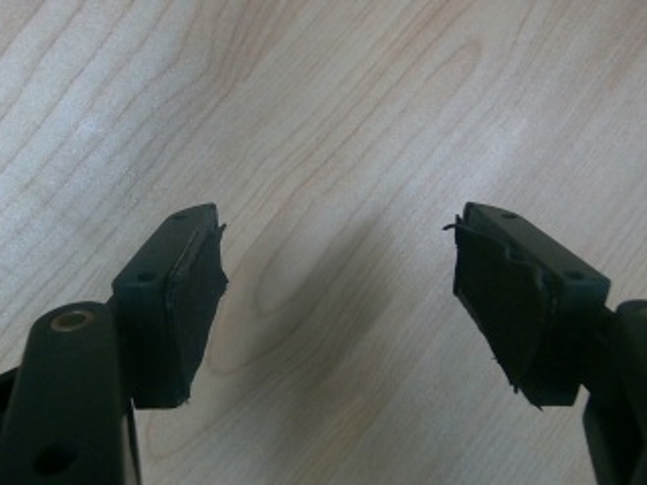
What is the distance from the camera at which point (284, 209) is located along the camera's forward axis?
129 mm

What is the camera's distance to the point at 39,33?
0.121 m

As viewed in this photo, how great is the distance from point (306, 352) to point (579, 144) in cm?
10.7

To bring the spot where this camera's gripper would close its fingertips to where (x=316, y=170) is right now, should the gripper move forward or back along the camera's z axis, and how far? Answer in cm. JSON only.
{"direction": "forward", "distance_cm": 1.8}

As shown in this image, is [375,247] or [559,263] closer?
[559,263]

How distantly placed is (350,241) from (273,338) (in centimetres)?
3.6

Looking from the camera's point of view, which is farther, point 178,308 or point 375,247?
point 375,247

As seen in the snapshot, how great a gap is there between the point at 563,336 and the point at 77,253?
0.397 ft

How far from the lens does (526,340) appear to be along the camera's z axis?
80 millimetres

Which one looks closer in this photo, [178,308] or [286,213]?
[178,308]

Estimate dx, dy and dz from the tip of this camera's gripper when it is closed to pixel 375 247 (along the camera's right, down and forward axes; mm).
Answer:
(9, -1, 20)

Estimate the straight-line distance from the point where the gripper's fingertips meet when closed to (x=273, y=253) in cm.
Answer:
2.7

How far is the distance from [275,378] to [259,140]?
2.76 inches

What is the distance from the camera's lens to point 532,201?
0.138 metres

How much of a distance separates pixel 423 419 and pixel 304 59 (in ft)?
0.373

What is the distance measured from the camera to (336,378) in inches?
5.13

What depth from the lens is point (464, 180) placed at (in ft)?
0.443

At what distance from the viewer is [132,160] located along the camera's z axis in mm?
124

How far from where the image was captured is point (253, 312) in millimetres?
128

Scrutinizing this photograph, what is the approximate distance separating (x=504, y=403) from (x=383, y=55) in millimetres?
112

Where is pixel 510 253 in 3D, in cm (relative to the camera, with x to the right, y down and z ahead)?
(3.6, 0.2, 8.5)

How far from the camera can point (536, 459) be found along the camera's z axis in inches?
5.42

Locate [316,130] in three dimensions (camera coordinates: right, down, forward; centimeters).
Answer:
(-0.2, -3.3, 13.0)

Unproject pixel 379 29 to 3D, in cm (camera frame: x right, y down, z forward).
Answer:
(1.7, -6.4, 13.2)

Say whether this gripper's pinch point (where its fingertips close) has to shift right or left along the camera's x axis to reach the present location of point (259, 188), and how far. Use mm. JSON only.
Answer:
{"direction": "left", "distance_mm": 25}
